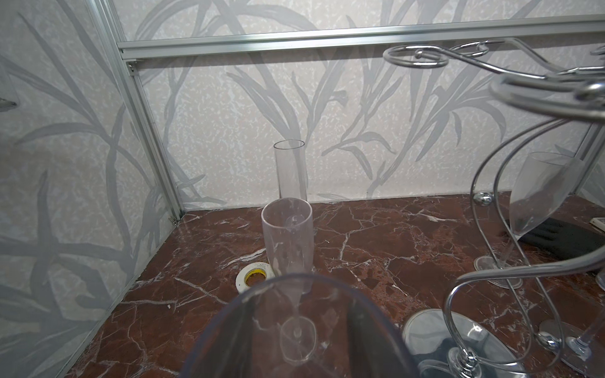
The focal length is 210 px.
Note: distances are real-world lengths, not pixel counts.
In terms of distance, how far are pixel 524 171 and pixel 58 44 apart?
78.9cm

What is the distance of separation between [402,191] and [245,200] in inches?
19.50

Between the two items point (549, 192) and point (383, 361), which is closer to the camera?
point (383, 361)

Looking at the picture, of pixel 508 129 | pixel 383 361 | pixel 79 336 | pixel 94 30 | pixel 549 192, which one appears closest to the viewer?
pixel 383 361

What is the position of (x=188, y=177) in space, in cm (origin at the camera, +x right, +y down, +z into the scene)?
(-33.3, -3.1, 62.6)

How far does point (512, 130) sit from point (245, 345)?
82.9cm

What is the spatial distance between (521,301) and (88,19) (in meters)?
0.931

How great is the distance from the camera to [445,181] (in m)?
0.659

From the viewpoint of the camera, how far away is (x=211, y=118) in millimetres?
556

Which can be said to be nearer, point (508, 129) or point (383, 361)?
point (383, 361)

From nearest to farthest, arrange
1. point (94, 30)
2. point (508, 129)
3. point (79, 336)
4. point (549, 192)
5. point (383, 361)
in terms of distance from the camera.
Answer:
point (383, 361), point (549, 192), point (79, 336), point (94, 30), point (508, 129)

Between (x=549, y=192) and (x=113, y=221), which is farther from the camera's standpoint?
(x=113, y=221)

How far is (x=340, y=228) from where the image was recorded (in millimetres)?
526

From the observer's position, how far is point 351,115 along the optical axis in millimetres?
566

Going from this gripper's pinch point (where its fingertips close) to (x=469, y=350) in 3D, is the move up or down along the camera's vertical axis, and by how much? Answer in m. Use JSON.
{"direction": "down", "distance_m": 0.131}

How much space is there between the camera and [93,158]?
421mm

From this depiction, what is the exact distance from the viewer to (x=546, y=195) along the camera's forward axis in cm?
29.9

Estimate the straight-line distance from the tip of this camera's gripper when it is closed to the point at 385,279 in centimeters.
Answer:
35.7

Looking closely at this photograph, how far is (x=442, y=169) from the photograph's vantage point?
2.103 ft

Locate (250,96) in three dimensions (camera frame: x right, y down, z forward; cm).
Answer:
(-12.9, -21.7, 53.7)

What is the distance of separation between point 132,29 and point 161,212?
41.7 centimetres

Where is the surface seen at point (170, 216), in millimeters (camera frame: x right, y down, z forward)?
(-395, 80, 641)

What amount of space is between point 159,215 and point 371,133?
63.2 centimetres

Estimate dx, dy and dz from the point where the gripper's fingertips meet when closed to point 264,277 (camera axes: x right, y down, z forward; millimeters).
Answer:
(-71, 111, 315)

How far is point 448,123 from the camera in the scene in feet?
1.915

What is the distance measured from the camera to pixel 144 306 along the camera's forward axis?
1.236ft

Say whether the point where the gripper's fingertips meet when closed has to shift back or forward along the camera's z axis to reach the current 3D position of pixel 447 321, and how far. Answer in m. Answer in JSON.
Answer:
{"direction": "forward", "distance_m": 0.163}
